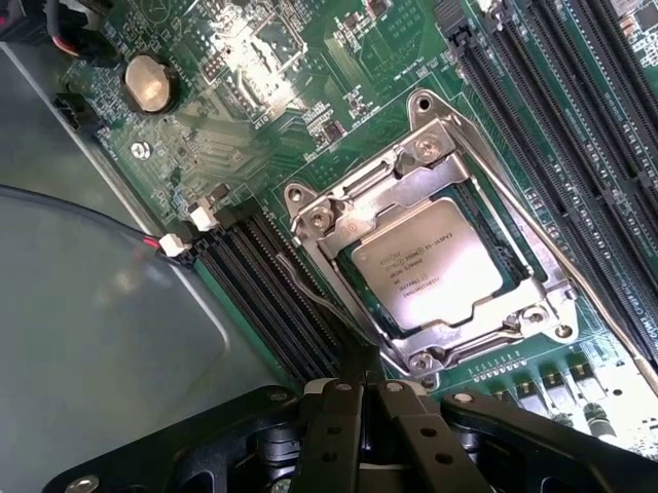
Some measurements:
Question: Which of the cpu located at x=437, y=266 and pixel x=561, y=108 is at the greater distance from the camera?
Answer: the cpu located at x=437, y=266

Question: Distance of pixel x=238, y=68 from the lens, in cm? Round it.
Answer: about 15 cm

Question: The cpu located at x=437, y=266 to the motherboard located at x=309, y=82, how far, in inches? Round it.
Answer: about 3 in

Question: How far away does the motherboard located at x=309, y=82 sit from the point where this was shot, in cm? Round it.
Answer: about 14 cm

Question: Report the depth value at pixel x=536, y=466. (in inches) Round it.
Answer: about 3 in

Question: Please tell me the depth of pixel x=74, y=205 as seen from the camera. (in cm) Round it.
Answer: about 15 cm

